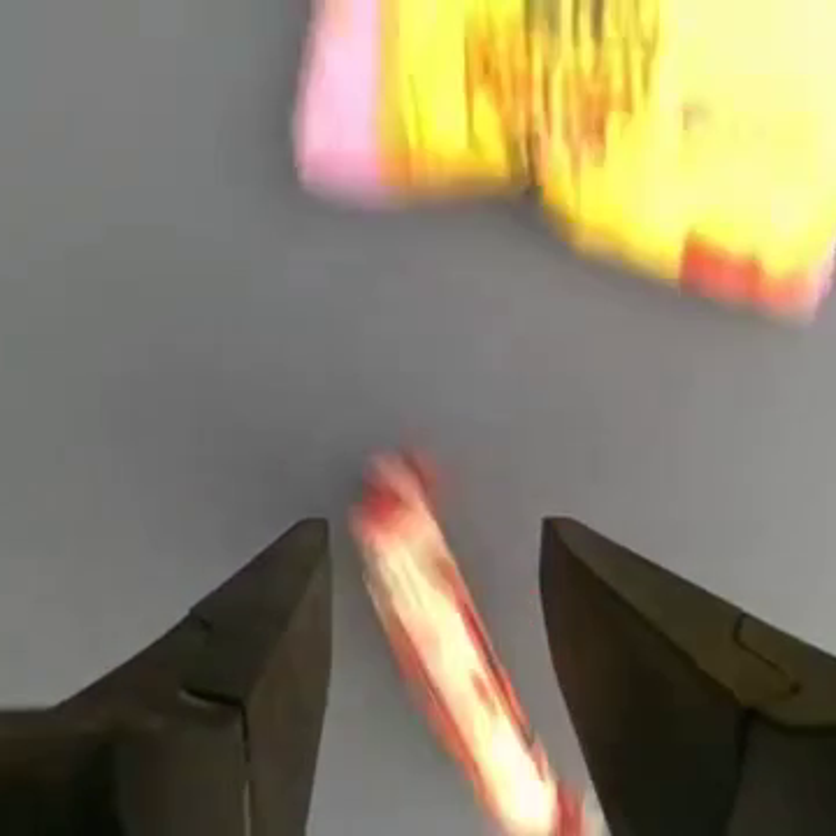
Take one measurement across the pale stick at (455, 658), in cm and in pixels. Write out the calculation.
Real size ≈ 1.5 cm
Opposite edges: (410, 681), (491, 641)
Size in pixels = sqrt((491 - 410)^2 + (681 - 641)^2) = 90 px
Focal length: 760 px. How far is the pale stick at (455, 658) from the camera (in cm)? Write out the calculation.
Distance from the camera = focal length * real size / size in pixels = 760 * 1.5 / 90 = 12.7 cm
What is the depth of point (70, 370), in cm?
10.3
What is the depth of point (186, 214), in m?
0.099
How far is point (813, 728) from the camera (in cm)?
5.5
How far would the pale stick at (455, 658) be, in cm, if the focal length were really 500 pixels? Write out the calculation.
Distance from the camera = focal length * real size / size in pixels = 500 * 1.5 / 90 = 8.3 cm
